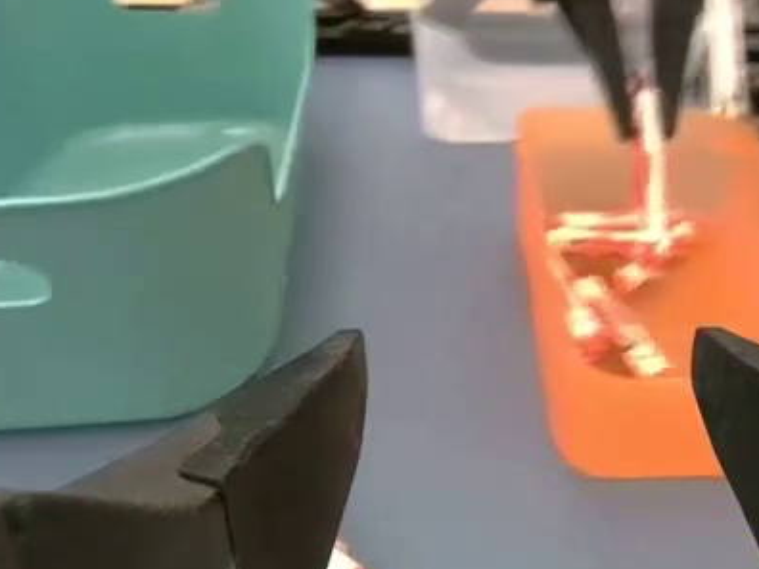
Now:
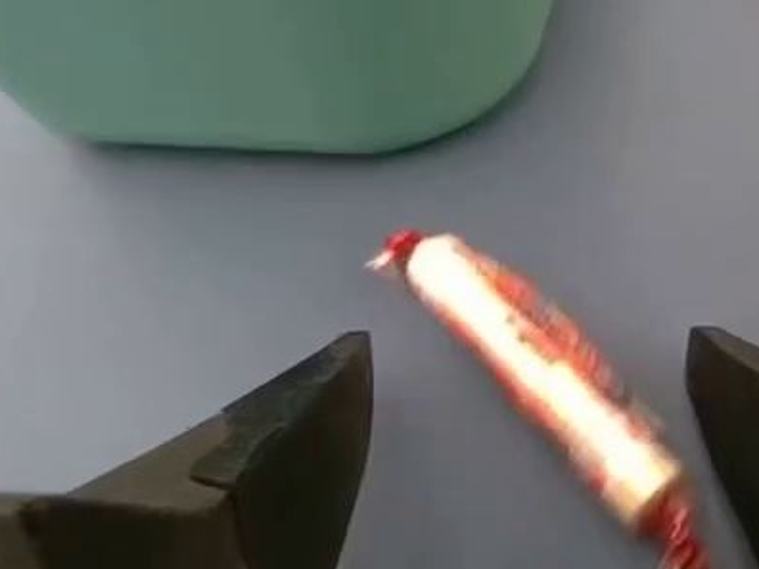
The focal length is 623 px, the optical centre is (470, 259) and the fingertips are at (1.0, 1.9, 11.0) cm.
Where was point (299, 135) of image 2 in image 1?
[103, 408]
